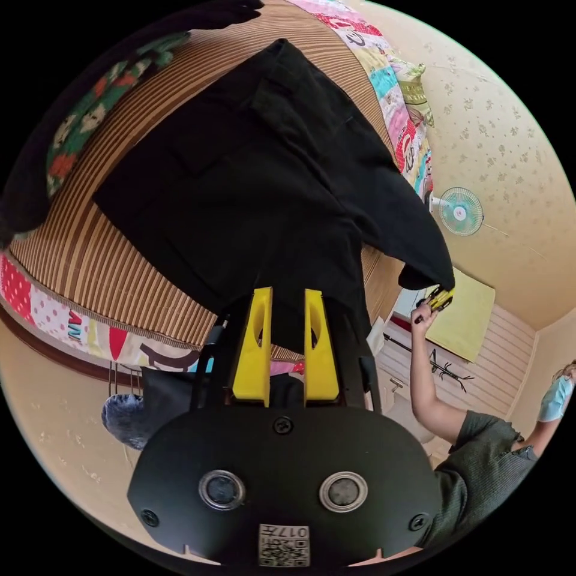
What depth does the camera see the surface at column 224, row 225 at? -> roughly 19.1 cm
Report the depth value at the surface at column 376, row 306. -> roughly 78.8 cm
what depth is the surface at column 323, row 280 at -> roughly 37.9 cm
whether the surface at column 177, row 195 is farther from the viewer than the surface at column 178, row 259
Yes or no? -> no
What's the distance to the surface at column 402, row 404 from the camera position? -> roughly 160.9 cm
